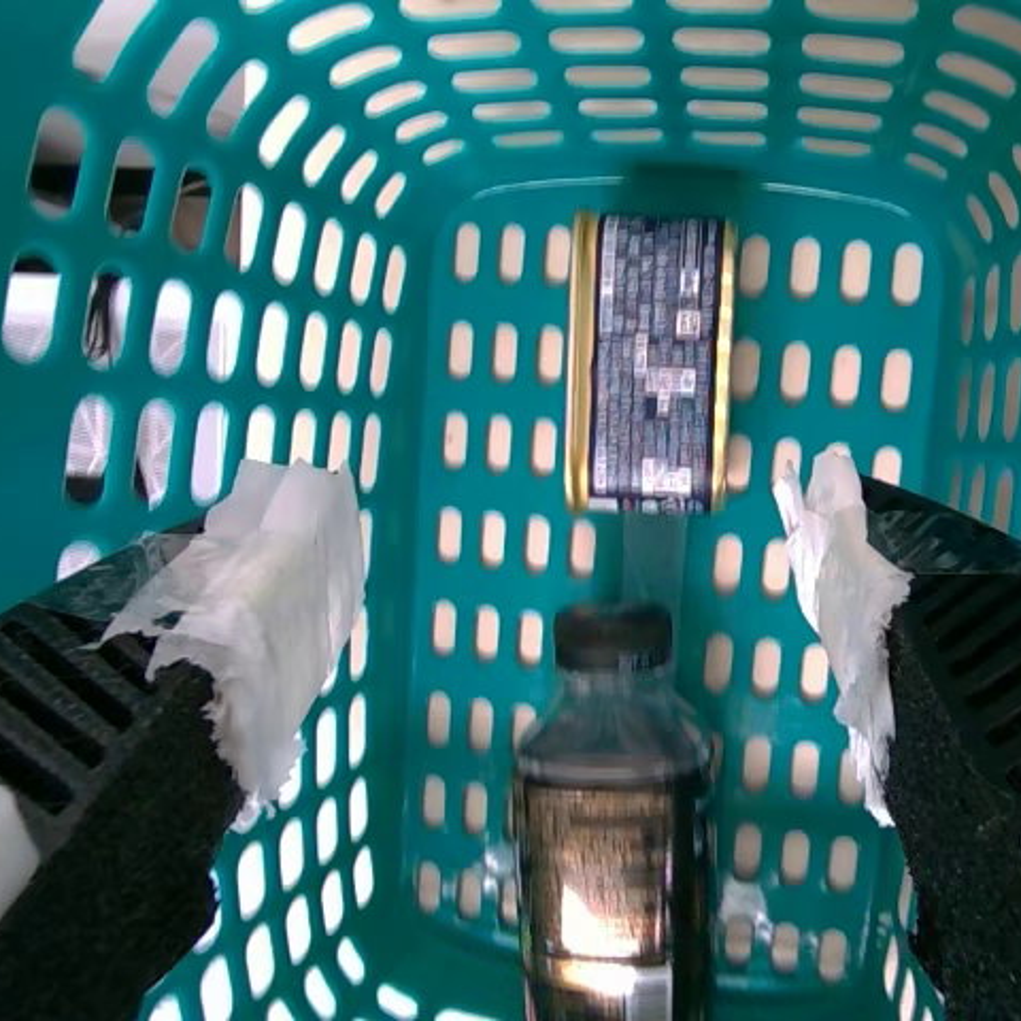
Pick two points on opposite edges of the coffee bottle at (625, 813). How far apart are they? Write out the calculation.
True size: about 6.0 cm
Endpoints: (511, 813), (703, 813)
Size in the image = 703 - 511 = 192 px
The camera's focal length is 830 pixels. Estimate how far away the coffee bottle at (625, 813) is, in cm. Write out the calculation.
Depth = focal length * true size / size in the image = 830 * 6.0 / 192 = 25.9 cm
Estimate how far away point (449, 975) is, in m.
0.322
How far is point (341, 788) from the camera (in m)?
0.299
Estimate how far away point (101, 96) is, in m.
0.181
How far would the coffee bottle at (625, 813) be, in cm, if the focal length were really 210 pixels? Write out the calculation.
Depth = focal length * true size / size in the image = 210 * 6.0 / 192 = 6.6 cm
